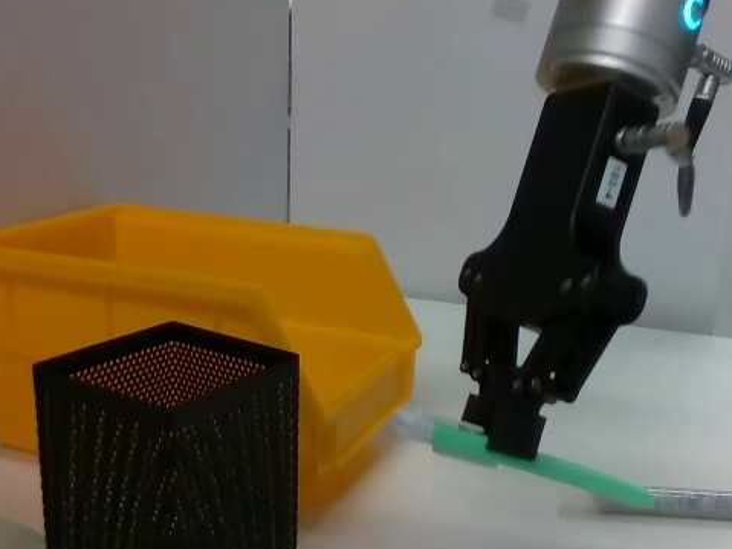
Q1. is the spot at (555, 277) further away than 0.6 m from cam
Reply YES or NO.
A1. NO

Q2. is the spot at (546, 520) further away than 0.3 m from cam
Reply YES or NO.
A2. YES

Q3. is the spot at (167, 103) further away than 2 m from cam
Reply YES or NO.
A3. NO

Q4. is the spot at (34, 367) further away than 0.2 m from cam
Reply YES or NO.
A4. YES

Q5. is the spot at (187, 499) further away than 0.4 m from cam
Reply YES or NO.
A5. NO

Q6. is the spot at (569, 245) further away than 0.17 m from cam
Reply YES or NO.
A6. YES

